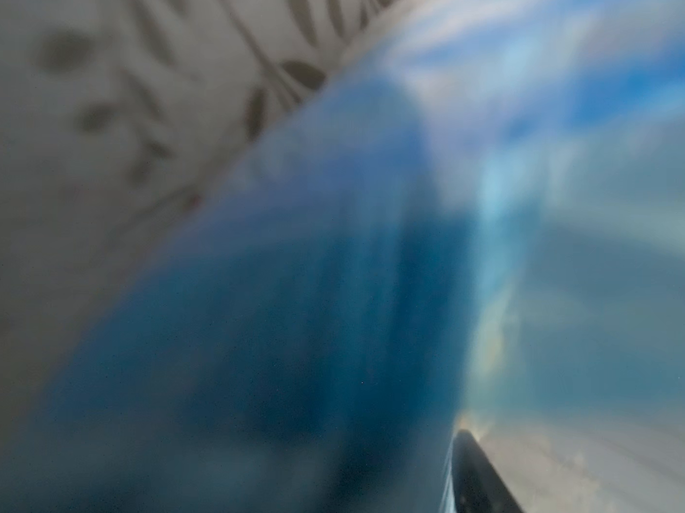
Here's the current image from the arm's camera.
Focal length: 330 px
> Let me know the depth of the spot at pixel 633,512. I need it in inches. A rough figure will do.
The depth is 17in.
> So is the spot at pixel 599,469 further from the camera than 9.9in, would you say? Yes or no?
yes
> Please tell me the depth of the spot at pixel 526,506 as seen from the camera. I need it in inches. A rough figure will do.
Somewhere near 19in.
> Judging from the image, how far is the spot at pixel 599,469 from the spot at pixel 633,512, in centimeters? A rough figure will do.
That's roughly 6cm.
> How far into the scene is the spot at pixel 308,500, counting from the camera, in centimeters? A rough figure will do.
It's 6cm away.
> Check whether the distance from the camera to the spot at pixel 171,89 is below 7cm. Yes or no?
yes
